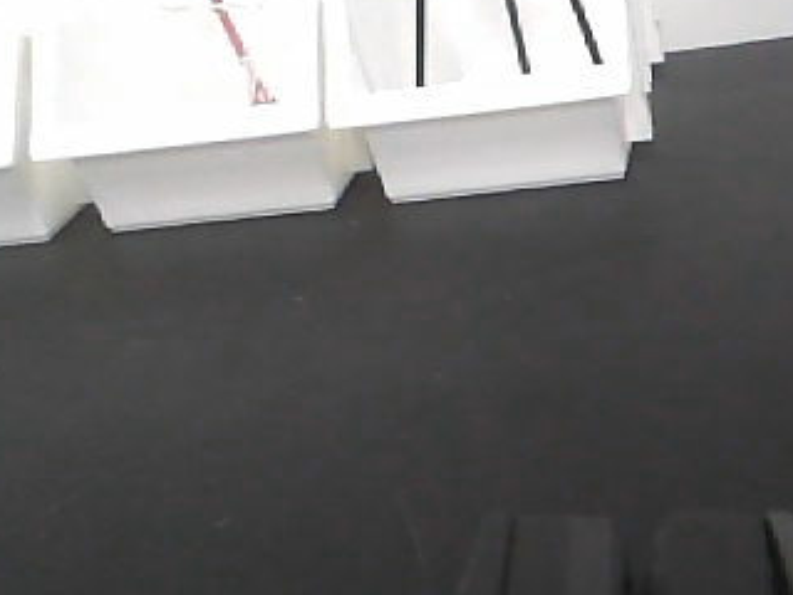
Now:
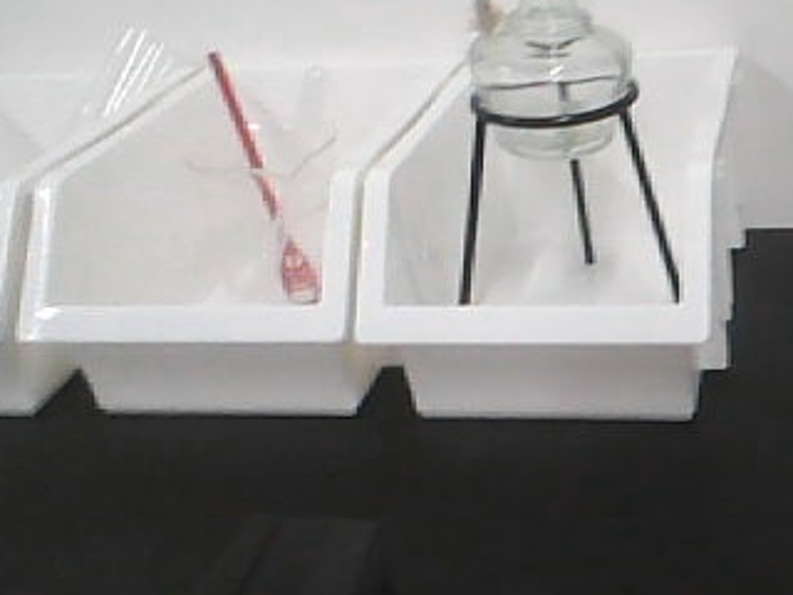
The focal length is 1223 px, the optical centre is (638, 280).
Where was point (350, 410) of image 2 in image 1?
[329, 204]
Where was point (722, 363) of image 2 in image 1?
[647, 135]
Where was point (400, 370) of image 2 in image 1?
[370, 169]
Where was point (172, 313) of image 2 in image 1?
[167, 121]
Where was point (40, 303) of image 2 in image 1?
[48, 130]
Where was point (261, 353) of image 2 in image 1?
[249, 148]
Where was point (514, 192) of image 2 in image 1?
[454, 26]
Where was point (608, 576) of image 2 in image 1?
[563, 283]
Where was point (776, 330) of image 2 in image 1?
[695, 115]
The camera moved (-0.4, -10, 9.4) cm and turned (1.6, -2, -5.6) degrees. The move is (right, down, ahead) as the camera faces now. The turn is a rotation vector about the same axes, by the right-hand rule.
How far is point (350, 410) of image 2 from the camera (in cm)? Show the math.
Same point in image 1: (329, 204)
Lens distortion: small
Corrected for the turn = (329, 204) rotated by (-1.6, 2, 5.6) degrees = (382, 211)
Shift in y = 211 - 410 = -199 px
Pixels from centre = 211 - 280 = -69 px
Depth = (focal length * move down - pixels from centre * move ahead) / shift = (1223 * (-10) - (-69) * 9.4) / (-199) = (-12230 - (-648.6)) / (-199) = -11581.4 / (-199) = 58.2 cm
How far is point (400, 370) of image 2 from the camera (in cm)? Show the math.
Same point in image 1: (370, 169)
Lens distortion: small
Corrected for the turn = (370, 169) rotated by (-1.6, 2, 5.6) degrees = (425, 181)
Shift in y = 181 - 370 = -189 px
Pixels from centre = 181 - 280 = -99 px
Depth = (focal length * move down - pixels from centre * move ahead) / shift = (1223 * (-10) - (-99) * 9.4) / (-189) = (-12230 - (-930.6)) / (-189) = -11299.4 / (-189) = 59.8 cm
